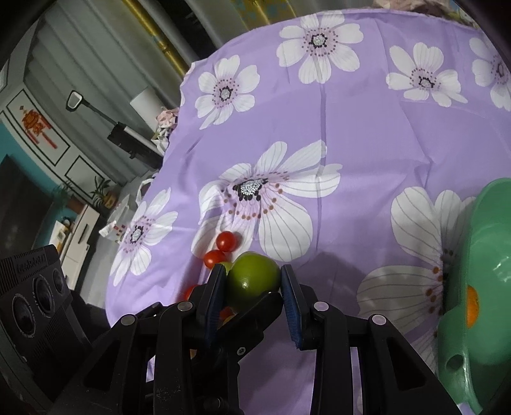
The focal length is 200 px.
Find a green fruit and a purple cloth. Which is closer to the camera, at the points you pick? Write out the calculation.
Green fruit: pixel (254, 274), depth ≈ 10.1 cm
Purple cloth: pixel (345, 141), depth ≈ 25.7 cm
Compare the depths: 10.1 < 25.7
Closer to the camera: green fruit
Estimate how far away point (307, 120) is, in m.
0.330
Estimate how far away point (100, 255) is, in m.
1.402
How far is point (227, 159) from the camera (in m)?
0.374
